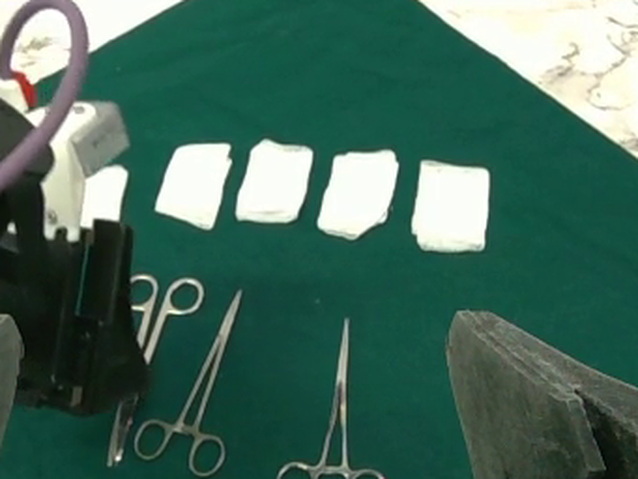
An arm moving in from the image's left side grabs the first object it reaches horizontally. Which is it, the thin silver instrument near <126, 421> or the scissors near <322, 468>? Return JSON.
Answer:
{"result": "the thin silver instrument"}
To stop the thin silver instrument near <126, 421> from being pushed sideways into the scissors near <322, 468>, which side of the thin silver instrument near <126, 421> should a stopper go on, right or left, as the camera sees it? Return JSON.
Answer:
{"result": "right"}
